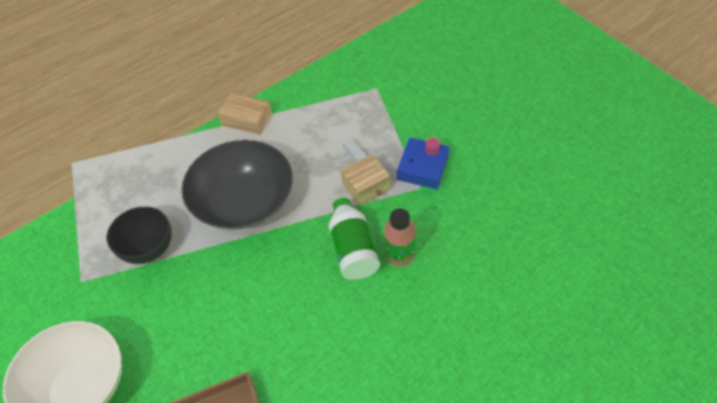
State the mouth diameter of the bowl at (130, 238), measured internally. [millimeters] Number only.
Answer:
88
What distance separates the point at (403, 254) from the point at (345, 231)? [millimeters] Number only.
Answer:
95
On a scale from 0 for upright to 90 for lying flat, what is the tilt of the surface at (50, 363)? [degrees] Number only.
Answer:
41
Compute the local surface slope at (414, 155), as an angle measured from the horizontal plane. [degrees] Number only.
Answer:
1
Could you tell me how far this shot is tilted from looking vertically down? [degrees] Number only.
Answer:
35
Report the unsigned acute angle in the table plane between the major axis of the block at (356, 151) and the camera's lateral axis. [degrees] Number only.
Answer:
57
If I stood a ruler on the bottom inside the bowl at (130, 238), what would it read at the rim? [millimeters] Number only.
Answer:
46
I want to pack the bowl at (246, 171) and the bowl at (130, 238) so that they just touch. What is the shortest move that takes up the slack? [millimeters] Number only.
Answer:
32
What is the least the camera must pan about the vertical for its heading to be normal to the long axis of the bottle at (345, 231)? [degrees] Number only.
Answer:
76
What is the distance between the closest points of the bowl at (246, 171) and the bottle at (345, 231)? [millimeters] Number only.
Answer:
69
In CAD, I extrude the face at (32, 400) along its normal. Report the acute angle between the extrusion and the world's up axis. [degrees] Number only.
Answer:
51
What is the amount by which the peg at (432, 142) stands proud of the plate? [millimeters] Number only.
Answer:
19
